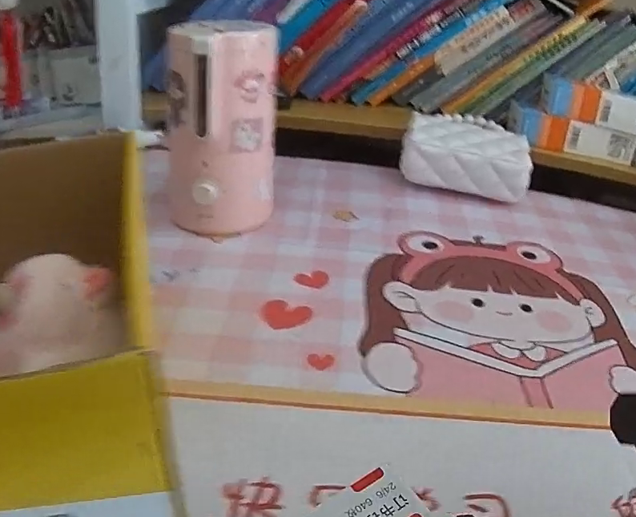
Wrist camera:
how far away is the pink plush toy at (46, 322) from the camera in this shot
A. 0.110 m
B. 0.221 m

B

Work out how far the pink cylinder at (222, 128) is from the camera's viewpoint.
A. 0.261 m
B. 0.097 m
C. 0.429 m
D. 0.159 m

C

So how far away from us is the spot at pixel (328, 171) in this picture?
A. 0.145 m
B. 0.608 m
C. 0.234 m
D. 0.377 m

B

In this picture, how far from the camera is the spot at pixel (432, 101)?
A. 0.684 m
B. 1.087 m

A

How far into the scene is the spot at pixel (197, 489), counting from the camera?
A. 0.072 m
B. 0.260 m
C. 0.137 m
D. 0.038 m

B

depth of the spot at pixel (491, 100)
A. 0.417 m
B. 0.663 m

B

